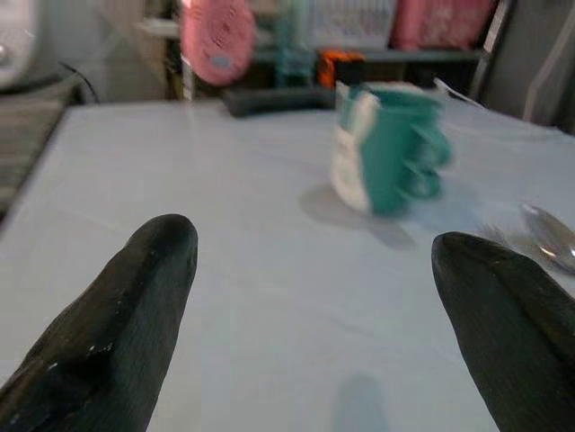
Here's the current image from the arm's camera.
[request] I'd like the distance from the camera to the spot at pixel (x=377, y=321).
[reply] 8.2 inches
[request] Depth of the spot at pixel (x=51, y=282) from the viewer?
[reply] 9.0 inches
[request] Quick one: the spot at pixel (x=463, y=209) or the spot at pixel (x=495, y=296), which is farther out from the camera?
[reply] the spot at pixel (x=463, y=209)
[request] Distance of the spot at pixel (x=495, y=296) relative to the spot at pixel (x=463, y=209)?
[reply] 11.1 inches
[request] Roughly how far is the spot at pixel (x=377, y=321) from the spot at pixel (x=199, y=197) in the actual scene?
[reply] 7.8 inches
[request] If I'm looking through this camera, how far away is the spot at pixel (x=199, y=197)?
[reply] 13.1 inches
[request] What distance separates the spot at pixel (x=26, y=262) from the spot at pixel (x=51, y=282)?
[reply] 1.3 inches
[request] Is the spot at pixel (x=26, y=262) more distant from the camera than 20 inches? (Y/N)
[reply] N
